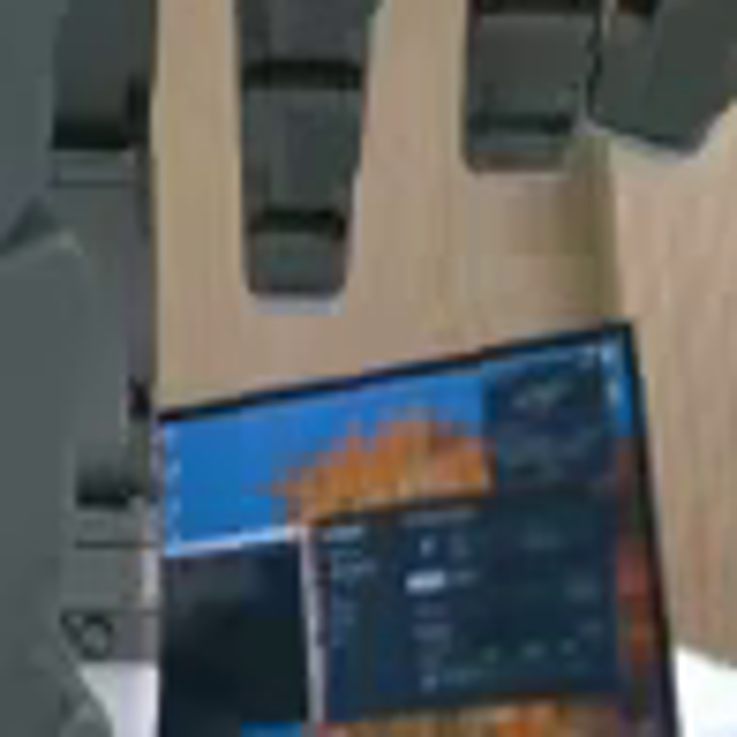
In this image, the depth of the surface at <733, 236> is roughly 2.45 m.
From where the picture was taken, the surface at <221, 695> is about 0.95 m away.
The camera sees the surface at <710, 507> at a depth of 2.39 m.
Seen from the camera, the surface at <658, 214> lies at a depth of 2.45 m.
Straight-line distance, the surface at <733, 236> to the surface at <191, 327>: 1.28 m.
